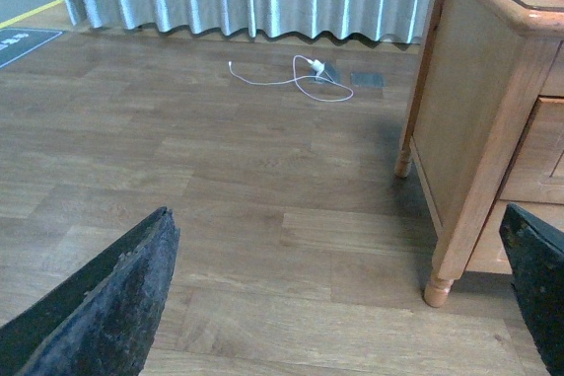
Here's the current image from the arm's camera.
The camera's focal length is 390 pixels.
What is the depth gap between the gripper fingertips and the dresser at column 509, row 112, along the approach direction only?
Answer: Approximately 32.5 centimeters.
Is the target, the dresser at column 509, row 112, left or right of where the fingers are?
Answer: Right.
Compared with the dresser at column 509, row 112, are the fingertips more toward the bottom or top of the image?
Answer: Bottom.
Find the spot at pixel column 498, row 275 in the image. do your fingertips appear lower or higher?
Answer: Higher.
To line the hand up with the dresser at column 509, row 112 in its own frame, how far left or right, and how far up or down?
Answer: Right 23.4 centimeters, down 12.0 centimeters.
